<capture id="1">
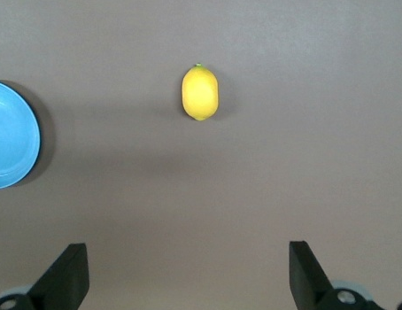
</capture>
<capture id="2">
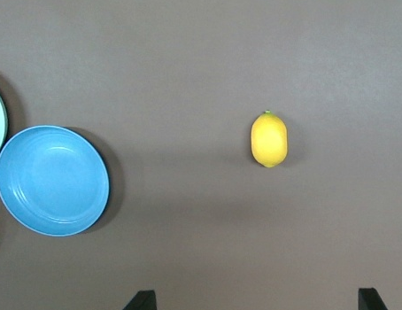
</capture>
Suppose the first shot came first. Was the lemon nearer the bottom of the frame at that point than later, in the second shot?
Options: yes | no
no
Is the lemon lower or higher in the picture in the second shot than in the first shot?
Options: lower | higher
lower
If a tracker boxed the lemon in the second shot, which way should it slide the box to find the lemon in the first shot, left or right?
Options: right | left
left
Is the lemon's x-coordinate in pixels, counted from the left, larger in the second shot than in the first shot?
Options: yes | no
yes
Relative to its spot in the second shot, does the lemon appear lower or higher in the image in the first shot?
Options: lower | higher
higher
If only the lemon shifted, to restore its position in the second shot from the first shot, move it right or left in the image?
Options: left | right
right
